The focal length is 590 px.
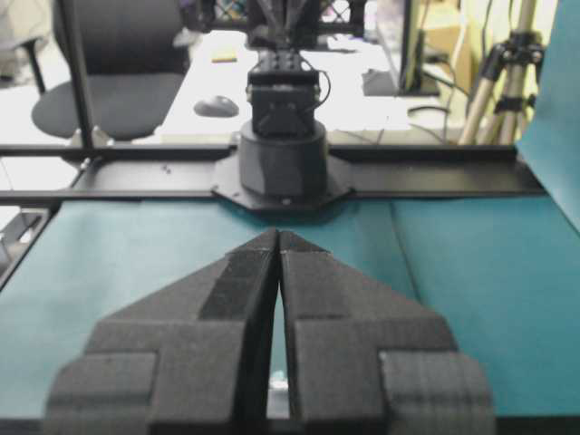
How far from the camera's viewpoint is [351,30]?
0.66 metres

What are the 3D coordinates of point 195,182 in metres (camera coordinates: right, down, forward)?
(-0.131, -0.063, 0.848)

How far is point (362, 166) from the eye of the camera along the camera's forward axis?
90.6 cm

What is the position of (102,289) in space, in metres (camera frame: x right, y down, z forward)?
(-0.196, 0.068, 0.629)

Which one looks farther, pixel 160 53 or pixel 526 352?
pixel 160 53

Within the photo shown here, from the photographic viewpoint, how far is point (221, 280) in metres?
0.11

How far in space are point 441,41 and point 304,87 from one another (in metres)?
1.36

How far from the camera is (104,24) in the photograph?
2.10 m

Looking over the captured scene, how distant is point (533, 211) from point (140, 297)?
534 millimetres

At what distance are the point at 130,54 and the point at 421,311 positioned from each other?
2245 millimetres

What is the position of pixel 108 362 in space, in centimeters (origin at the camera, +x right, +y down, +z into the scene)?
(-2.4, 1.8, 7.9)

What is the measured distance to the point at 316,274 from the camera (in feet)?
0.37

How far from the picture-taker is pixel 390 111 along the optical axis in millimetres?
1403

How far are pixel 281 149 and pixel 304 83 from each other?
0.08 m

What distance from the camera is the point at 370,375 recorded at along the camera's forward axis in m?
0.08

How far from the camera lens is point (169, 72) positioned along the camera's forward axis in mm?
2192

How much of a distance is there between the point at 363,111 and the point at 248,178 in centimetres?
70.2

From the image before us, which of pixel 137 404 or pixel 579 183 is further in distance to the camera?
pixel 579 183

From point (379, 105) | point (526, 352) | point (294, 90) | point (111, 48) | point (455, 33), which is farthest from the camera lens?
point (111, 48)

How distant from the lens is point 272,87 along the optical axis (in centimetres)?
68.5

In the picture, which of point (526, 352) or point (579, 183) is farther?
point (579, 183)

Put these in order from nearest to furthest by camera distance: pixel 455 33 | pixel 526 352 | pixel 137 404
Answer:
pixel 137 404 → pixel 526 352 → pixel 455 33

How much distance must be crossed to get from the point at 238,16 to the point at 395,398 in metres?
0.66
